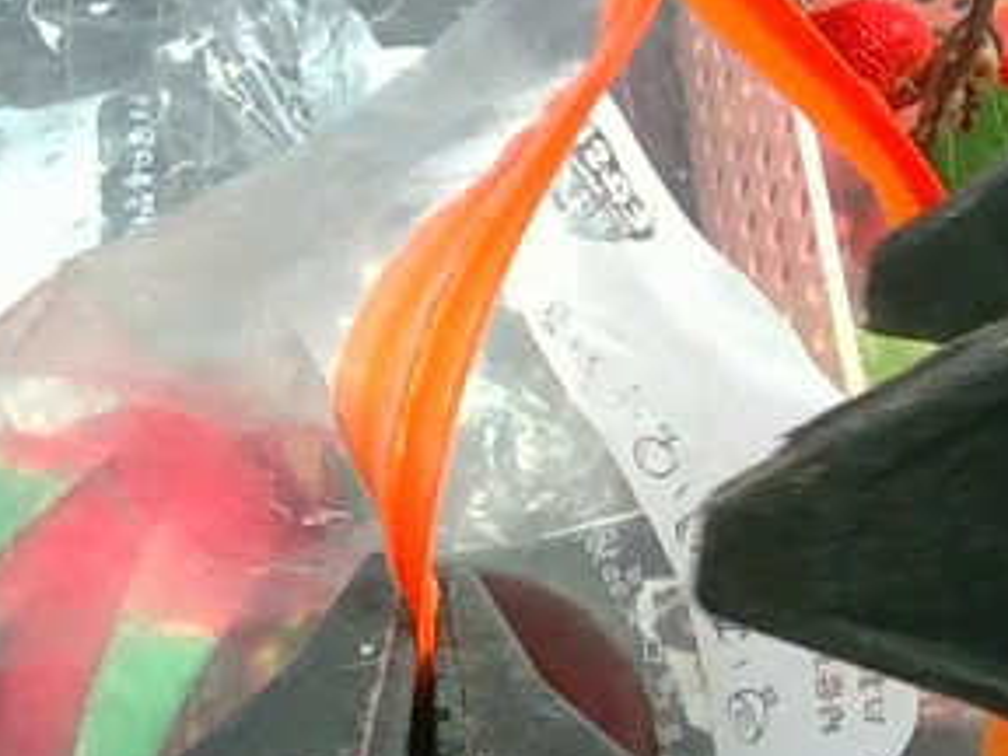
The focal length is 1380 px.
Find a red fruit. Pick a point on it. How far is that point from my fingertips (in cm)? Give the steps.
Where the fingertips would meet: pixel (423, 598), depth ≈ 14.9 cm
Red fruit: pixel (880, 36), depth ≈ 44.7 cm
Forward = object depth − fingertip depth = 44.7 − 14.9 = 29.8 cm
Right of the fingertips ≈ 14.6 cm
Down from the fingertips ≈ -14.5 cm
Straight-line distance = √(forward² + right² + down²) = √(29.8² + 14.6² + (-14.5)²) = 36.2 cm
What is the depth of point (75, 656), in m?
0.256
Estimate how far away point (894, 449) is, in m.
0.111
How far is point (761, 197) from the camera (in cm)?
42.9
